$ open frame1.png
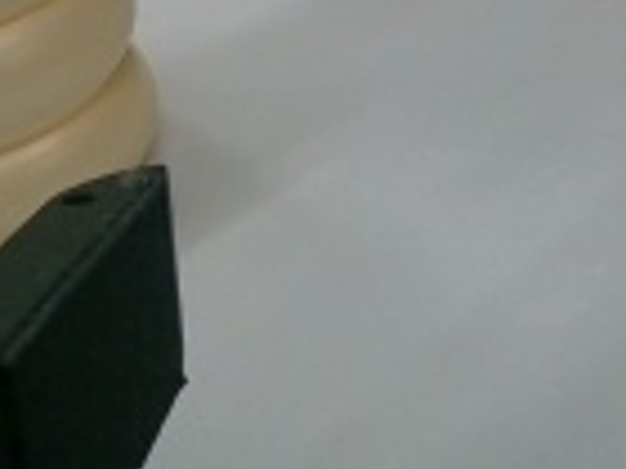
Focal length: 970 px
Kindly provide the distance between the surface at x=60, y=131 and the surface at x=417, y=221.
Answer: 9.6 centimeters
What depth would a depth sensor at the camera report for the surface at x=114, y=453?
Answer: 8.9 centimeters
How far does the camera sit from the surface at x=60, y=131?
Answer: 25.4 centimeters
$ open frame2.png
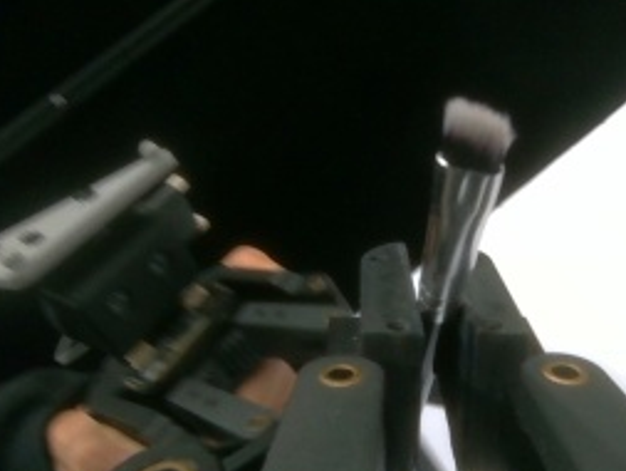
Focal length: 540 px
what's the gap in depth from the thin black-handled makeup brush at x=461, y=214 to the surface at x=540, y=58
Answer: 98.1 centimeters
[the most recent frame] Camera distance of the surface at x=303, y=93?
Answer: 102.0 centimeters
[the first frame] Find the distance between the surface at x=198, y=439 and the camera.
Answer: 22.0 centimeters
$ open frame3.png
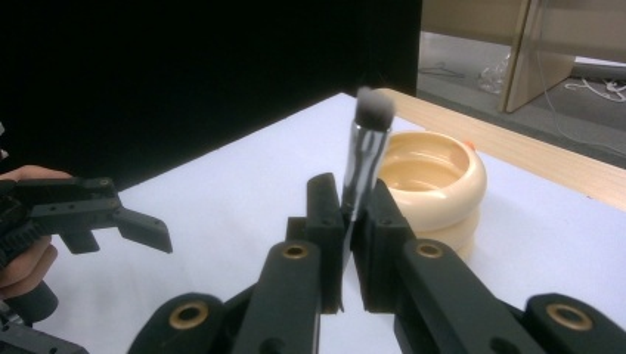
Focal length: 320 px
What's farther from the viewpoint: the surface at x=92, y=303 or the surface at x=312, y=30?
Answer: The surface at x=312, y=30
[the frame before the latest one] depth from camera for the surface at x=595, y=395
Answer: 6.1 centimeters
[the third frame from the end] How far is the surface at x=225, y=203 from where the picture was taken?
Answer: 28.1 centimeters
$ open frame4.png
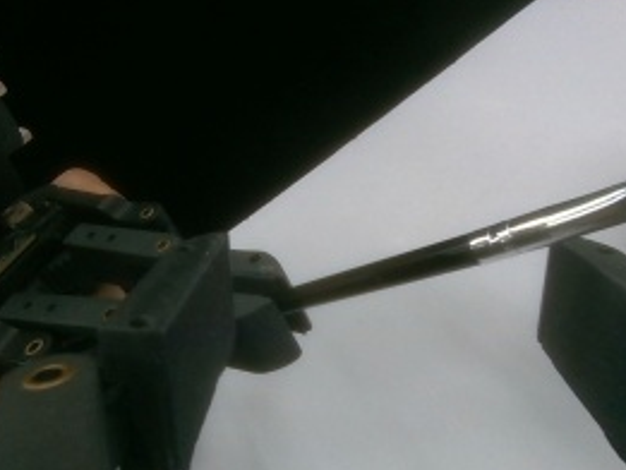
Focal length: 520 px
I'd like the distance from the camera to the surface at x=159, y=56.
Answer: 91.8 centimeters
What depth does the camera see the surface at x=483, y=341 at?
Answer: 26.0 centimeters
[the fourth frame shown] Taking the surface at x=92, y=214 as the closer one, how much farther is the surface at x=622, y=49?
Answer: 19.5 centimeters
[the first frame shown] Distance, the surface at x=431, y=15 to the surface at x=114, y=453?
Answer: 28.9 centimeters
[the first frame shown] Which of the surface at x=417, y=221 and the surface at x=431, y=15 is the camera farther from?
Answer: The surface at x=431, y=15
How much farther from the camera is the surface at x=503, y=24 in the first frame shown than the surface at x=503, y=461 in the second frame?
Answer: 26.9 centimeters
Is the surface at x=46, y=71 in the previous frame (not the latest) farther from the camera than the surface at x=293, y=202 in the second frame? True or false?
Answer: False
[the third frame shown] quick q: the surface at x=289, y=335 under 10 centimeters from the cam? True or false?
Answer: True
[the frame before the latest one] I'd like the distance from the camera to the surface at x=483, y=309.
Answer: 5.3 centimeters
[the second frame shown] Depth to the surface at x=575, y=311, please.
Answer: 31.3 centimeters
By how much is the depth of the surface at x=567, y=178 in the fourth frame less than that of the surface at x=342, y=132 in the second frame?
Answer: 73.2 centimeters
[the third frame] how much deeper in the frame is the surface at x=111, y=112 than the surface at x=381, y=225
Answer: 77.9 centimeters
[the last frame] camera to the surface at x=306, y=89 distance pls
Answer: 103.7 centimeters
